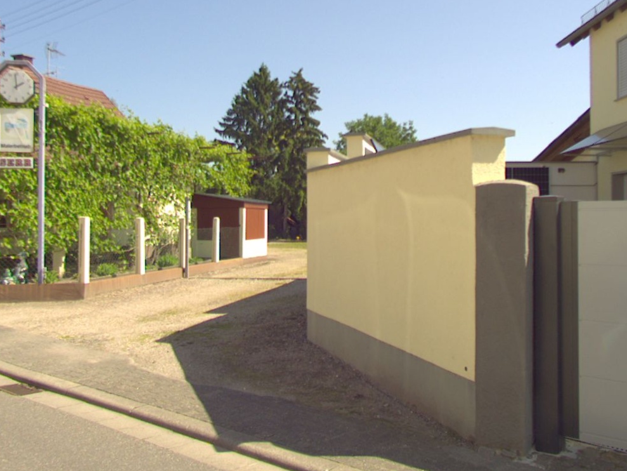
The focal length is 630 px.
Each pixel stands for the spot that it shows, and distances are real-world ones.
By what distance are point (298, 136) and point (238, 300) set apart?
53254 millimetres

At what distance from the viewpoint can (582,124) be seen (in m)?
18.0

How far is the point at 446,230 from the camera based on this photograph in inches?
187

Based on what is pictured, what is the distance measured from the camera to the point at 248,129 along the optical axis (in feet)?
215

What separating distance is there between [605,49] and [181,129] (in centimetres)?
1157

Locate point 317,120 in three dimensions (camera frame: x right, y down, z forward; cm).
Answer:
(37, -1110, 6258)

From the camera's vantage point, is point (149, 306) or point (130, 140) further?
point (130, 140)

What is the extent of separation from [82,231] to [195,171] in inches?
254

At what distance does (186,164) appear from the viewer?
19.4 m

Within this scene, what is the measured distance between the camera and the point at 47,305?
1102 cm

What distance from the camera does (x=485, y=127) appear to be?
4.34 meters

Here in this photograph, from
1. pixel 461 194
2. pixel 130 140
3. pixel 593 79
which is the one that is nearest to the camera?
pixel 461 194

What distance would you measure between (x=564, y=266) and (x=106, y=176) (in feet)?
43.5

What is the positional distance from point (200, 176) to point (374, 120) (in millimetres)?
58200

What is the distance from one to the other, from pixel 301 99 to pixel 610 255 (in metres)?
60.1

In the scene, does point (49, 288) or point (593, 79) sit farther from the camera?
point (593, 79)

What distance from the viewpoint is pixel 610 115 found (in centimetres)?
1433

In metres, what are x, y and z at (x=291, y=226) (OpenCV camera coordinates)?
(-2.38, -0.89, 66.46)

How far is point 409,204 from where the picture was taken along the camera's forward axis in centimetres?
525

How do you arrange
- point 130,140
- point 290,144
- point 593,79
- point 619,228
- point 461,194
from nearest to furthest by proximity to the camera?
point 619,228
point 461,194
point 593,79
point 130,140
point 290,144

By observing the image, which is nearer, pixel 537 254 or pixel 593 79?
pixel 537 254

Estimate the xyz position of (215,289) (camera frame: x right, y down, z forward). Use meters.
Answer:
(-2.08, 1.10, 13.43)

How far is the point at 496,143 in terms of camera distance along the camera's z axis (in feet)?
14.4
